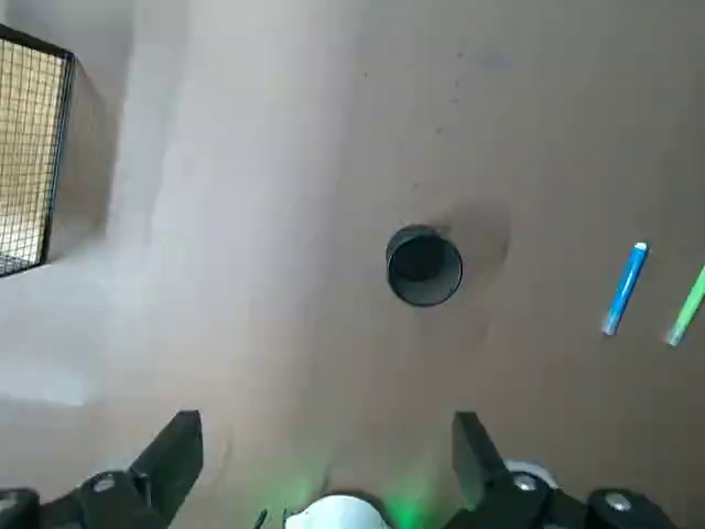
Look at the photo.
Pick the farther one: the pen holder at pixel column 425, row 266 or the point at column 118, row 456.
the point at column 118, row 456
Compute the depth of the point at column 194, row 405 in camera coordinates. (Unit: inches)
26.3 inches
How much further from the lens than the point at column 25, row 500 is the point at column 187, row 226? (Unit: inches)
20.1 inches
Looking at this photo, what's the depth of the point at column 130, row 334? (Unit: inches)
25.4 inches
Say the depth of the point at column 87, row 244. (Unit: inches)
24.2 inches
The point at column 266, row 122 — depth? (Unit: inches)
22.3 inches
